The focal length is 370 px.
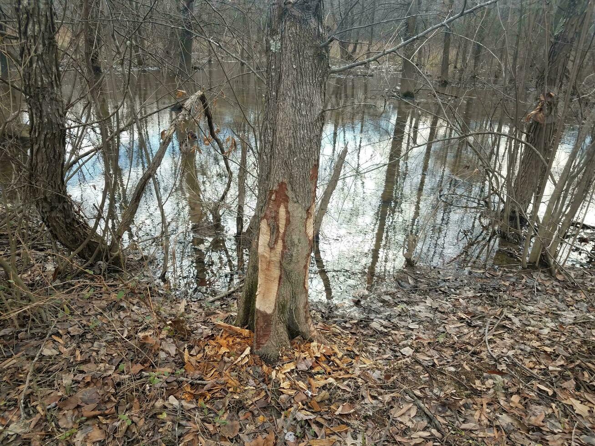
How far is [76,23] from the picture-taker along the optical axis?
4.26 metres

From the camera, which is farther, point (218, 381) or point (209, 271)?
point (209, 271)

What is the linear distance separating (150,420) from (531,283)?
18.2 ft

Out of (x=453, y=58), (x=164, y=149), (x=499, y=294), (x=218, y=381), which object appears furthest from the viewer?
(x=453, y=58)

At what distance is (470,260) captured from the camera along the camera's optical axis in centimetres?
691

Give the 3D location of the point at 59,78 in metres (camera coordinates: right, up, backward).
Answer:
(-2.41, 1.47, -3.80)

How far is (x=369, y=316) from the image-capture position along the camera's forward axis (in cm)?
486

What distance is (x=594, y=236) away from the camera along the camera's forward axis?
7410 mm

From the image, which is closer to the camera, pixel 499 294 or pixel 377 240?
pixel 499 294

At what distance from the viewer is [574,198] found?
5383mm

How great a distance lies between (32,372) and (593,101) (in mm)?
8190

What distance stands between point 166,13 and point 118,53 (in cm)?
90

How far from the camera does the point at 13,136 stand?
4176 mm

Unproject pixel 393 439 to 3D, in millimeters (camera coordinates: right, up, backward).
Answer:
(697, -1582, -2725)

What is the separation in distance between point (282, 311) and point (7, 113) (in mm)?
6650

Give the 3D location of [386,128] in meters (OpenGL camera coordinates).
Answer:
(3.54, 3.79, -14.91)

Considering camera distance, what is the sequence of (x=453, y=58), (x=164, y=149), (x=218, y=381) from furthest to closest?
(x=453, y=58) → (x=164, y=149) → (x=218, y=381)

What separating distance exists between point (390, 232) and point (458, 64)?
15684mm

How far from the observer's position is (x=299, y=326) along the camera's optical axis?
3473 mm

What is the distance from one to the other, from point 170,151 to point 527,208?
31.1 ft

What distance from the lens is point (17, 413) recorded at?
2.55m

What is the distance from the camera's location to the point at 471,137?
33.7ft

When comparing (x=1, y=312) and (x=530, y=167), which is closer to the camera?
(x=1, y=312)
